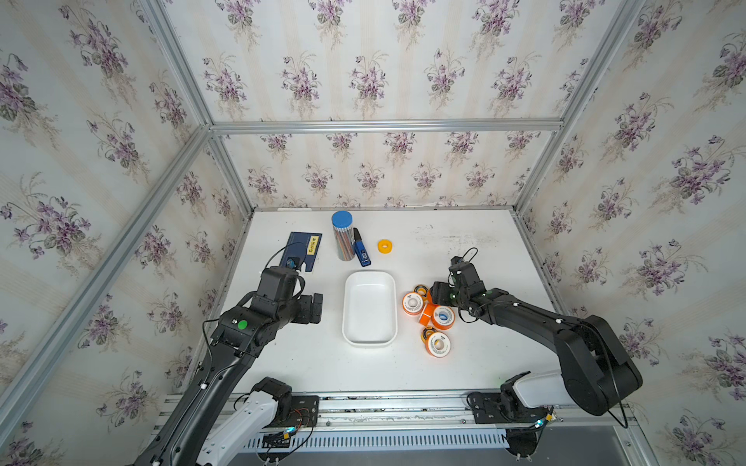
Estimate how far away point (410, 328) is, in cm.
90.6
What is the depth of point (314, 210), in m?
1.25
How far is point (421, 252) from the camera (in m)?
1.09
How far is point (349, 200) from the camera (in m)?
1.24
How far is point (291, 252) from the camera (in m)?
1.08
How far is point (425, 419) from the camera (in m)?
0.74
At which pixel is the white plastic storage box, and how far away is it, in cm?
(370, 310), 92.8 cm
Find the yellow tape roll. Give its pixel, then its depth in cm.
(384, 246), 110.3 cm
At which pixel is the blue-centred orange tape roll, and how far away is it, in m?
(443, 317), 0.911 m
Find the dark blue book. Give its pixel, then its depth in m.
(311, 240), 1.113 m
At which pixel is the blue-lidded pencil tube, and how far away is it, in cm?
(342, 220), 93.6 cm
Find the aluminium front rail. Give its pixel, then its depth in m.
(361, 414), 0.747 m
